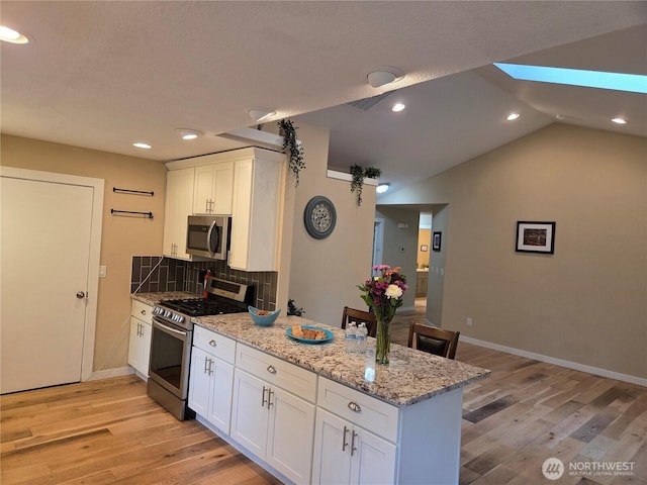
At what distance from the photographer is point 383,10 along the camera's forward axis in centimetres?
129

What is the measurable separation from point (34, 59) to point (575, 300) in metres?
6.27

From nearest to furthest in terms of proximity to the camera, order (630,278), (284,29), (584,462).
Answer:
(284,29) → (584,462) → (630,278)

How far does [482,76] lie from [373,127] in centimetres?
139

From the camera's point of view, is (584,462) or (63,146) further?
(63,146)

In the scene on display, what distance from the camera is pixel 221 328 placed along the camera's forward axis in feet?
9.82

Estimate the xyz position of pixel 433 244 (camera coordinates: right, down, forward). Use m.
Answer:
(2.18, 0.03, 8.09)

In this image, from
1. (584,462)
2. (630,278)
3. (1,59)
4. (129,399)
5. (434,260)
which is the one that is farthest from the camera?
(434,260)

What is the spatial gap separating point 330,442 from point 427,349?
0.98 m

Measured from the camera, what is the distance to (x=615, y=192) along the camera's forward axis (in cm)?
529

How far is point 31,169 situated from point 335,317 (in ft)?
11.7

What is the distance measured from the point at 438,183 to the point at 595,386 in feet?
12.9

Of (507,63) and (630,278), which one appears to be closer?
(507,63)

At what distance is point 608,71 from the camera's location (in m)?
3.24

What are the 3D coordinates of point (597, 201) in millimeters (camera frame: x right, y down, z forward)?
(3647, -544, 5418)

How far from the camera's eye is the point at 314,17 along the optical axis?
136cm

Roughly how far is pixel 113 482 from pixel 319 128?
394 cm

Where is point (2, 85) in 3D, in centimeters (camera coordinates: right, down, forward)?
(-177, -87, 225)

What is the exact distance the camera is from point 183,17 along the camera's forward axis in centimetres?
142

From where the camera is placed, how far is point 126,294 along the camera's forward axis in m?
4.26

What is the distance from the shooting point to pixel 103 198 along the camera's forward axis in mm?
4039

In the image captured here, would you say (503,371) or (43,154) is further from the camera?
(503,371)

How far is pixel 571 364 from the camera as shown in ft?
18.3
